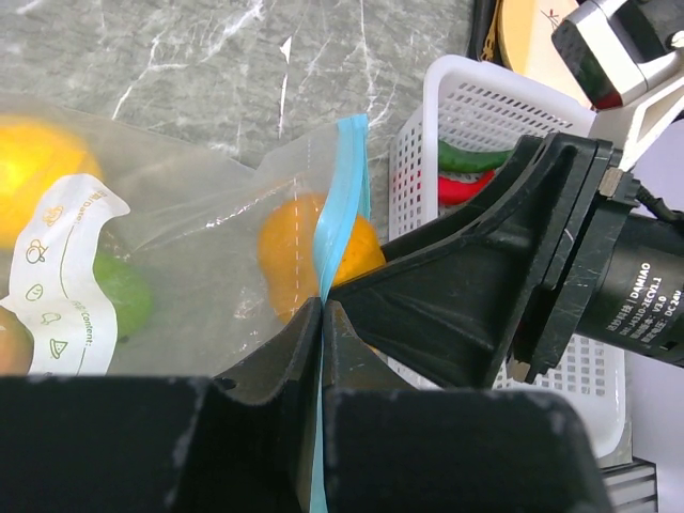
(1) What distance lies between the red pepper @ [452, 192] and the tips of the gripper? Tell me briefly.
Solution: The distance from the fingertips to the red pepper @ [452, 192] is 0.312m.
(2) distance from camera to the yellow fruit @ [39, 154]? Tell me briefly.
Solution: From where the picture was taken, the yellow fruit @ [39, 154] is about 0.253m away.
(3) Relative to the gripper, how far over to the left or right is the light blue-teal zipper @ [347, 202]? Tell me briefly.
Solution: The side-to-side move that centers the gripper on the light blue-teal zipper @ [347, 202] is 0.008m right.
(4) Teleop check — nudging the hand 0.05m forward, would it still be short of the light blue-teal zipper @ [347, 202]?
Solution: no
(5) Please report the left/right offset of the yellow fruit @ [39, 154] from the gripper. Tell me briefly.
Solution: Lining my fingers up with the yellow fruit @ [39, 154] takes a sideways move of 0.180m left.
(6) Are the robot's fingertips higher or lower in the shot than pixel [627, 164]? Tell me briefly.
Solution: In the shot, the robot's fingertips appear lower than pixel [627, 164].
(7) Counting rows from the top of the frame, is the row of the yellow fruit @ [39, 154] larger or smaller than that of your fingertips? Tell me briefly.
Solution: The row number is smaller for the yellow fruit @ [39, 154].
